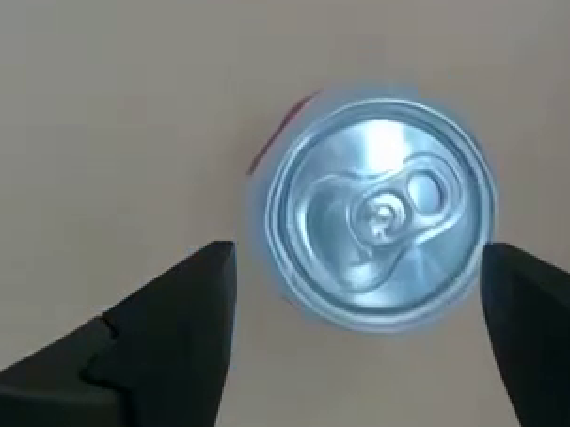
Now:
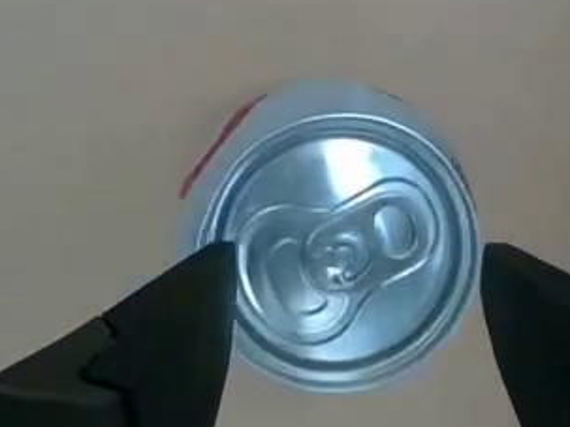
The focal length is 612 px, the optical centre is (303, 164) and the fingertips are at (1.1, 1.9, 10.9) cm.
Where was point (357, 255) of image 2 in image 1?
[396, 215]
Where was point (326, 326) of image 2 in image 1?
[370, 276]
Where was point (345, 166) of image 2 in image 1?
[384, 143]
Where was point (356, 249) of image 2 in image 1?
[395, 210]
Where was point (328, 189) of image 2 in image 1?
[371, 161]
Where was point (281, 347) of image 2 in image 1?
[331, 293]
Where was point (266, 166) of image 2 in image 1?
[319, 144]
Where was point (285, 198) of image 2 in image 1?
[335, 169]
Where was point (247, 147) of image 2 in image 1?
[305, 128]
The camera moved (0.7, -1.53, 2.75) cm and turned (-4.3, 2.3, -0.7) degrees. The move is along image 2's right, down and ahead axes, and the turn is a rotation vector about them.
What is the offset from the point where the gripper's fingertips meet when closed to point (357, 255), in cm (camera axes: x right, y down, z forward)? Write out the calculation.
In image 1: (396, 215)
Lens distortion: small
Corrected for the turn = (396, 215) rotated by (4.3, -2.3, 0.7) degrees = (370, 170)
Parallax in y = 170 - 255 = -85 px
Pixels from centre = 170 - 164 = 6 px
Depth = (focal length * move down - pixels from centre * move ahead) / parallax = (612 * (-1.53) - 6 * 2.75) / (-85) = (-936.36 - 16.5) / (-85) = -952.86 / (-85) = 11.2 cm
Right of the camera = (x - centre x) * depth / focal length = (357 - 303) * 11.2 / 612 = 1.0 cm
Down from the camera = (y - centre y) * depth / focal length = (255 - 164) * 11.2 / 612 = 1.7 cm
From the fingertips = (right, down, depth) - fingertips = (1.0, 1.7, 11.2) - (1.1, 1.9, 10.9) = (-0.1, -0.2, 0.3) cm
If I closed now, would that point be between the fingertips? yes
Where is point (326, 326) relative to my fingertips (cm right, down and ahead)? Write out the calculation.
In image 1: (370, 276)
Lens distortion: small
Corrected for the turn = (370, 276) rotated by (4.3, -2.3, 0.7) degrees = (344, 229)
Parallax in y = 229 - 326 = -97 px
Pixels from centre = 229 - 164 = 65 px
Depth = (focal length * move down - pixels from centre * move ahead) / parallax = (612 * (-1.53) - 65 * 2.75) / (-97) = (-936.36 - 178.75) / (-97) = -1115.11 / (-97) = 11.5 cm
Right of the camera = (x - centre x) * depth / focal length = (326 - 303) * 11.5 / 612 = 0.4 cm
Down from the camera = (y - centre y) * depth / focal length = (326 - 164) * 11.5 / 612 = 3.0 cm
From the fingertips = (right, down, depth) - fingertips = (0.4, 3.0, 11.5) - (1.1, 1.9, 10.9) = (-0.7, 1.1, 0.6) cm
If I closed now, would that point be between the fingertips? maybe
